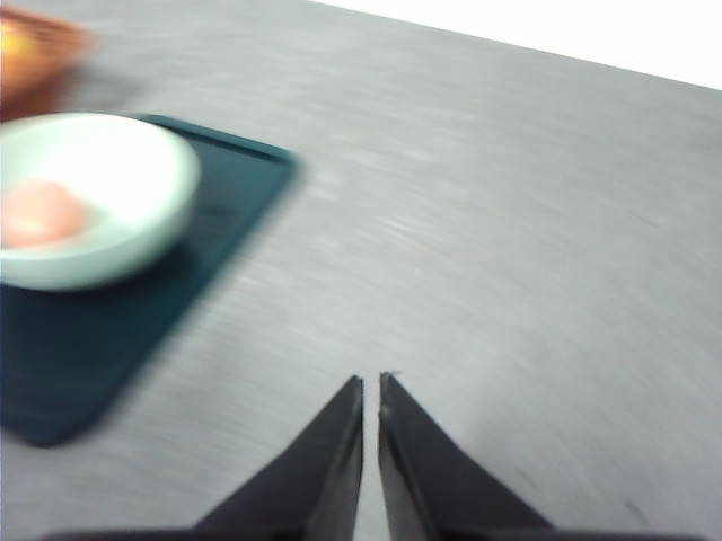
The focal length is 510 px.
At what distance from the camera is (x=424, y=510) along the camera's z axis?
0.071 m

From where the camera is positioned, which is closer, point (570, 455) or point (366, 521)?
point (366, 521)

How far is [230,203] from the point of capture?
0.375 meters

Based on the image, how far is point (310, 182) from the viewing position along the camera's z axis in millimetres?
408

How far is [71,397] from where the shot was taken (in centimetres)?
25.9

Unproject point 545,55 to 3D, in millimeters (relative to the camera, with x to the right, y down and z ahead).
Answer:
(211, -258, 619)

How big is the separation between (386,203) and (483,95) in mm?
217

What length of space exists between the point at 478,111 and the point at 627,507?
0.379 metres

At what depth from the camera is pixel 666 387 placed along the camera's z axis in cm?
30.0

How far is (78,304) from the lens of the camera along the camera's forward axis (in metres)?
0.300

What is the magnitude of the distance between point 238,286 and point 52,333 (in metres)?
0.104

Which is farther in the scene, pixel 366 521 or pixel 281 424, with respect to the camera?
pixel 281 424

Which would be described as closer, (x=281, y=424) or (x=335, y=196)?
(x=281, y=424)

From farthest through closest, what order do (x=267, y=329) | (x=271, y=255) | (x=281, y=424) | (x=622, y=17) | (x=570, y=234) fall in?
(x=622, y=17), (x=570, y=234), (x=271, y=255), (x=267, y=329), (x=281, y=424)

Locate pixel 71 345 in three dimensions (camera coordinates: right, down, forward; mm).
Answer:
(-163, 42, 280)

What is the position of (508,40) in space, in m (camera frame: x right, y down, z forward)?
(0.168, -0.281, 0.627)

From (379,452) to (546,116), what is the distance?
1.566ft

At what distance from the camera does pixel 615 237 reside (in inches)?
15.44

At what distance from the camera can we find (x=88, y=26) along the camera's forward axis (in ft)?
1.857

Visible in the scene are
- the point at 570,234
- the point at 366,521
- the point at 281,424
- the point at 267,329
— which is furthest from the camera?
the point at 570,234

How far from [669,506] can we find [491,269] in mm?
169

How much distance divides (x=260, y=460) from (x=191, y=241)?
0.161 meters

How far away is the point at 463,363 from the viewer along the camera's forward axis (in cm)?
30.0
